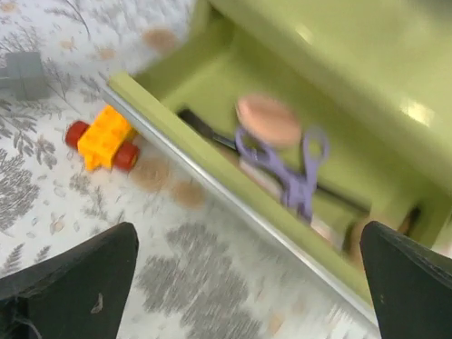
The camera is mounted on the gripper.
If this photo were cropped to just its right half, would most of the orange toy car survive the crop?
no
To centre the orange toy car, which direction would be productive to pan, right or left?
left
